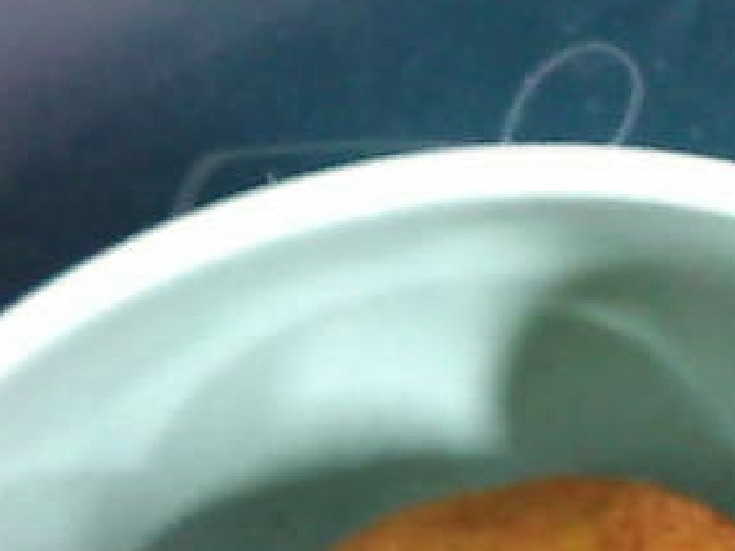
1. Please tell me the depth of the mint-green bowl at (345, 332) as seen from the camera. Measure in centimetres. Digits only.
11.8
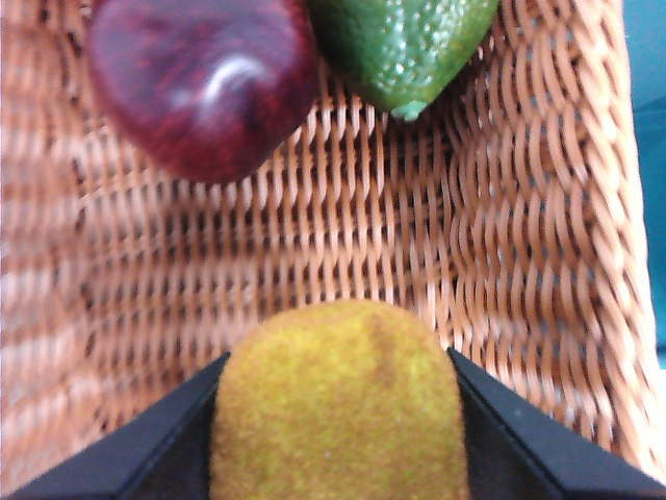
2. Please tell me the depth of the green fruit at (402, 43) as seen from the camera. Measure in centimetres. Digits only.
12.6
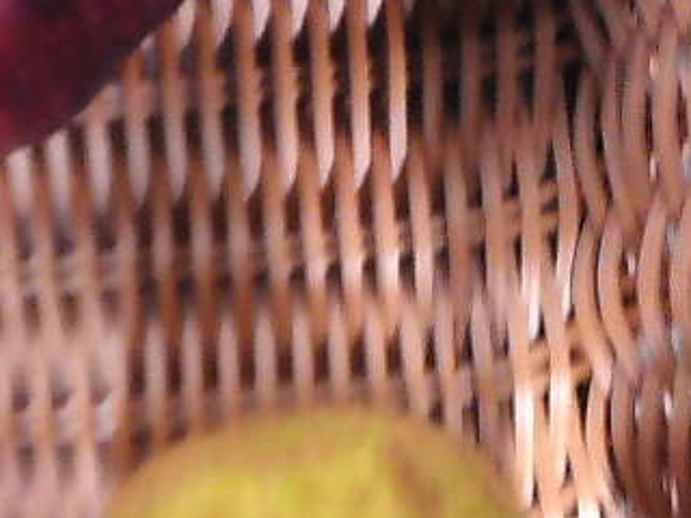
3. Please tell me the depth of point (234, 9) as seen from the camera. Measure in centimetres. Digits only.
14.1
